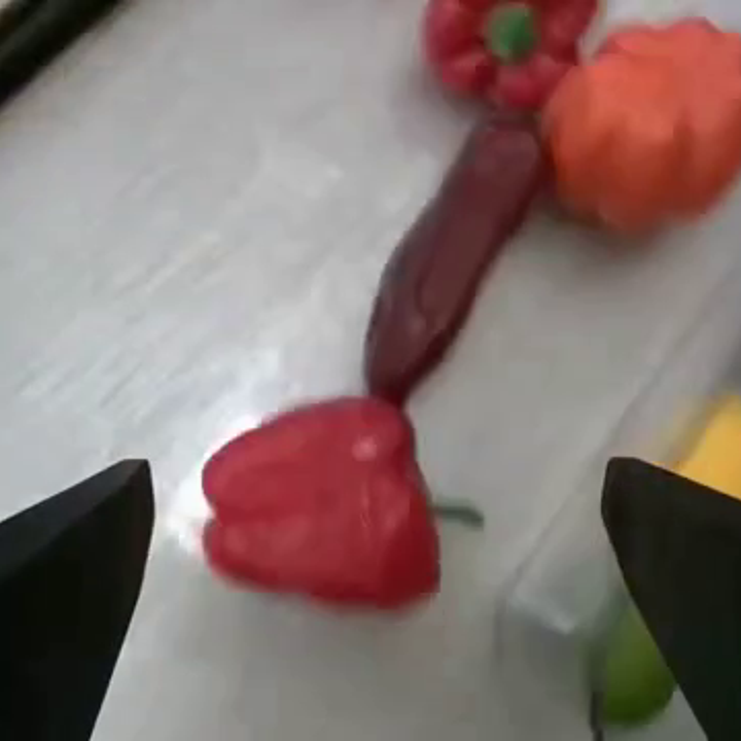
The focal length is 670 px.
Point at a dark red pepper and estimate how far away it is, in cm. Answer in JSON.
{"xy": [468, 223], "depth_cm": 25.2}
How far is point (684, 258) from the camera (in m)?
0.289
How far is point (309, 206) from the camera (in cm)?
28.8
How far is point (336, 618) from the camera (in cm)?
24.9
